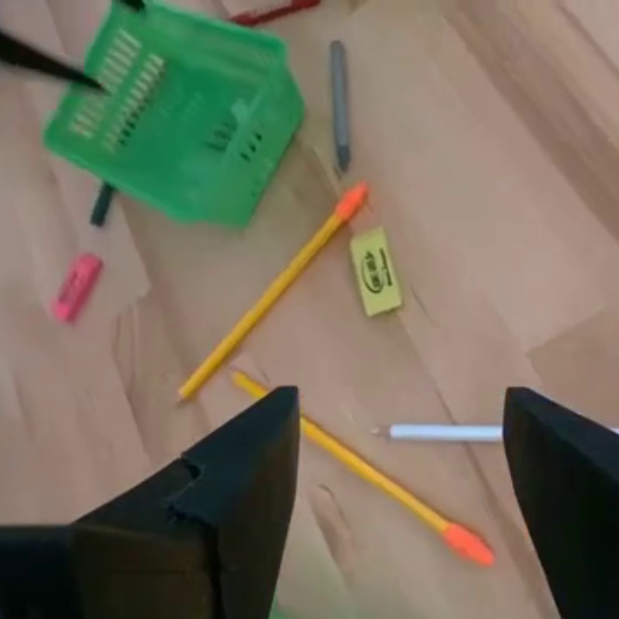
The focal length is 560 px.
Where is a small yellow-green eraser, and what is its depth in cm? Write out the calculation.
Location: (377, 275)
Opposite edges: (364, 234), (386, 310)
Span in pixels = √((386 − 364)² + (310 − 234)²) = 79 px
True span ≈ 4.6 cm
Depth = focal length × true span ÷ span in pixels = 560 × 4.6 ÷ 79 = 32.6 cm
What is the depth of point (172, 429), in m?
0.348
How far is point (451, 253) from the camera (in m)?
0.300
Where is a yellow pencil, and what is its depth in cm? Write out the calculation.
Location: (353, 198)
Opposite edges: (179, 395), (366, 185)
Span in pixels = √((366 − 179)² + (395 − 185)²) = 281 px
True span ≈ 17.0 cm
Depth = focal length × true span ÷ span in pixels = 560 × 17.0 ÷ 281 = 33.9 cm
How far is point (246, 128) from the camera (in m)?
0.303
